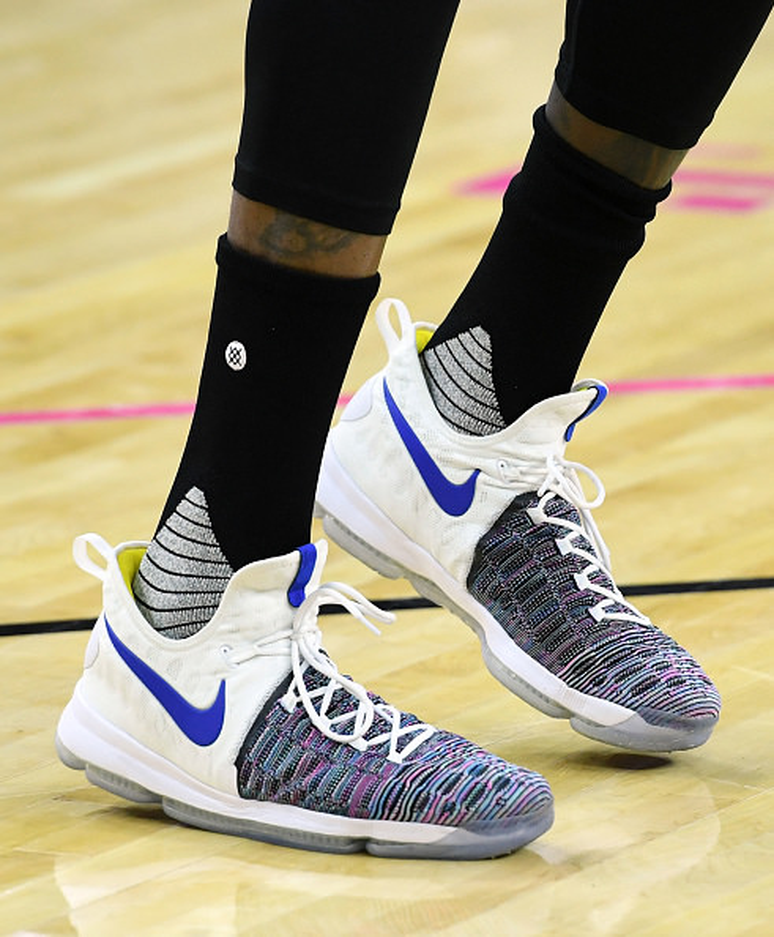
the rubber outsole at (282, 816) len (meters) ... 0.29
the translucent outsole at (327, 843) len (meters) ... 0.29
required jaw opening for the black sock at (251, 433) (meters) ... 0.08
